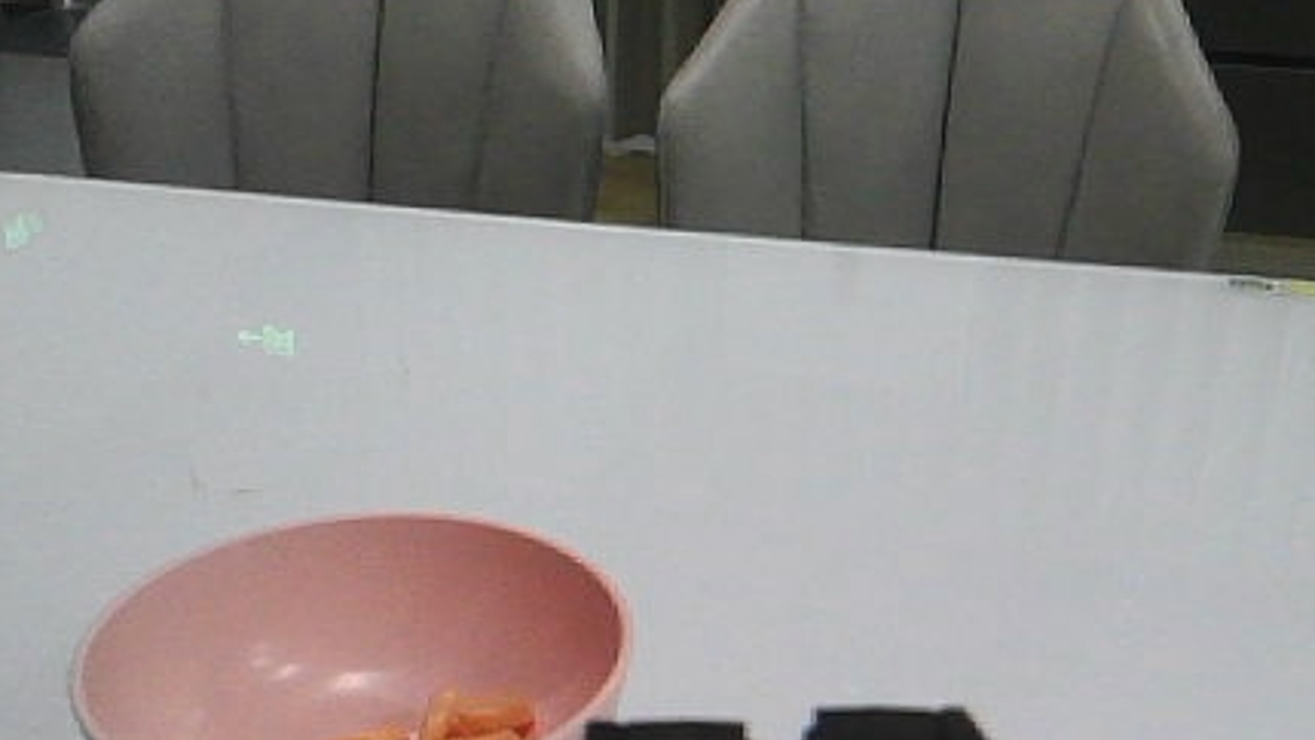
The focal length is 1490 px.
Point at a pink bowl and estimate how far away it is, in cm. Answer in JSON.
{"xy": [307, 634], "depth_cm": 42.5}
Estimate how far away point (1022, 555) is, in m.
0.56
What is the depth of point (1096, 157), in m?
1.27
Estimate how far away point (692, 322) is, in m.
0.78
